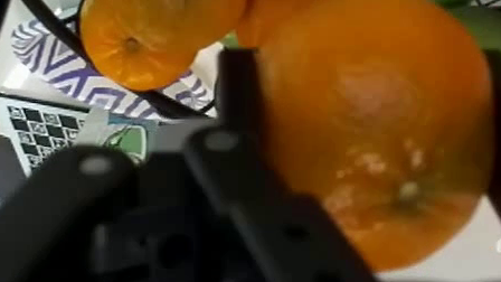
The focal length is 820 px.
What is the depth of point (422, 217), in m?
0.15
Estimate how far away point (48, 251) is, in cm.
10.0
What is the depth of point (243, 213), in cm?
10.1
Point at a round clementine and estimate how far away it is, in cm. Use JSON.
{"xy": [374, 72], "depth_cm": 14.7}
